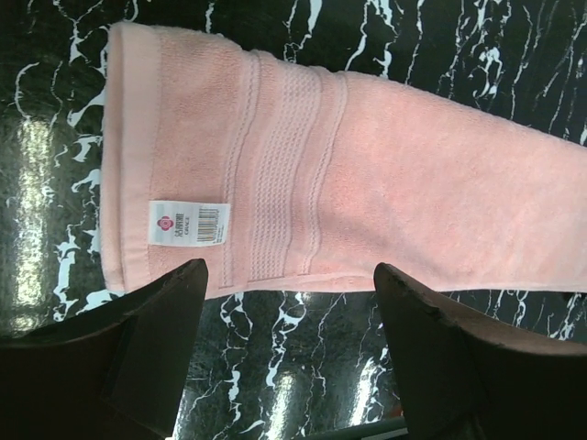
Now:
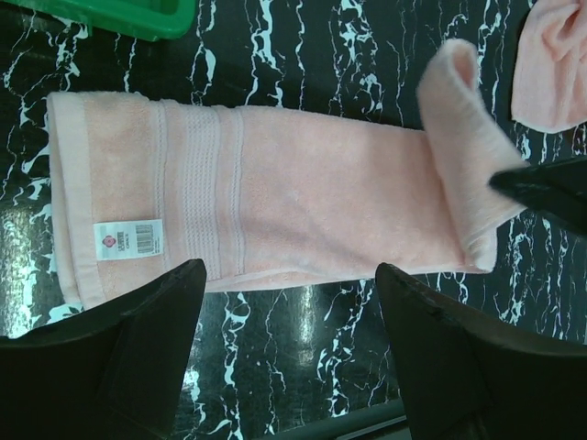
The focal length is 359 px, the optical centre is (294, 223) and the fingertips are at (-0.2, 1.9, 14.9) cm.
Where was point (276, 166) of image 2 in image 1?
[370, 153]
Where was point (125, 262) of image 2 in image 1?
[180, 250]
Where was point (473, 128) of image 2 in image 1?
out of view
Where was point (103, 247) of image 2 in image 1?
[157, 230]
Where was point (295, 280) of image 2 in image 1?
[360, 284]
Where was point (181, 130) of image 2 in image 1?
[274, 96]
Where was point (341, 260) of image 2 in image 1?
[417, 271]
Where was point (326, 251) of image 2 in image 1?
[405, 260]
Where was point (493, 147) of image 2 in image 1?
out of view
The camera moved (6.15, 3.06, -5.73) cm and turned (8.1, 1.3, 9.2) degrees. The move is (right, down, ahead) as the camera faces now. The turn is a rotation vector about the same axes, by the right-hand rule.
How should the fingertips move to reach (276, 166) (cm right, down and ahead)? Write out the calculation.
Match in image 1: (370, 153)
Lens distortion: small
Without the rotation = (370, 153) rotated by (-8.1, -1.3, -9.2) degrees = (352, 194)
Parallax in x = 352 - 276 = 76 px
Pixels from centre = 352 - 294 = 58 px
Depth = (focal length · move right - pixels from centre · move ahead) / parallax = (359 · 6.15 - 58 · (-5.73)) / 76 = (2207.85 - (-332.34)) / 76 = 2540.19 / 76 = 33.4 cm
Right of the camera = (x - centre x) · depth / focal length = (276 - 294) · 33.4 / 359 = -1.7 cm
Down from the camera = (y - centre y) · depth / focal length = (166 - 223) · 33.4 / 359 = -5.3 cm
Offset = (right, down, depth) - fingertips = (-1.7, -5.3, 33.4) - (-0.2, 1.9, 14.9) = (-1.5, -7.2, 18.5) cm
If I closed now, would that point be between the fingertips? no
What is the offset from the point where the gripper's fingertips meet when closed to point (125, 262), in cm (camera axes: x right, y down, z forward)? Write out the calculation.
Match in image 1: (180, 250)
Lens distortion: small
Without the rotation = (180, 250) rotated by (-8.1, -1.3, -9.2) degrees = (178, 321)
Parallax in y = 321 - 262 = 59 px
Pixels from centre = 321 - 223 = 98 px
Depth = (focal length · move down - pixels from centre · move ahead) / parallax = (359 · 3.06 - 98 · (-5.73)) / 59 = (1098.54 - (-561.54)) / 59 = 1660.08 / 59 = 28.1 cm
Right of the camera ≈ -13.4 cm
Down from the camera ≈ 3.1 cm
Offset = (right, down, depth) - fingertips = (-13.4, 3.1, 28.1) - (-0.2, 1.9, 14.9) = (-13.2, 1.2, 13.2) cm
If I closed now, would that point be between the fingertips? no
